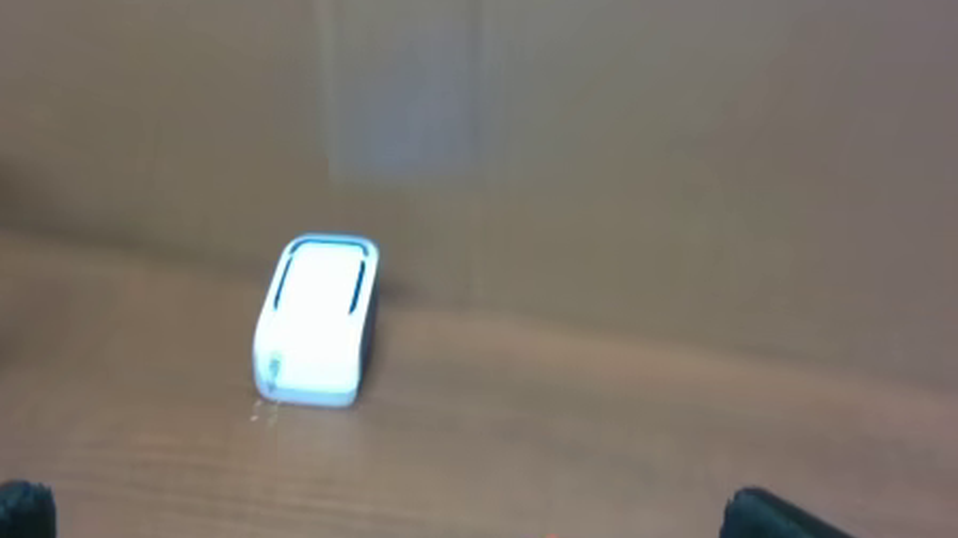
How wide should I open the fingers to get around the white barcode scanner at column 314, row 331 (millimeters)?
95 millimeters

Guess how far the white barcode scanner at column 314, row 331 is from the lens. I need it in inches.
22.5 inches

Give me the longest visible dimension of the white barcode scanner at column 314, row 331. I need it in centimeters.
15.7 centimeters

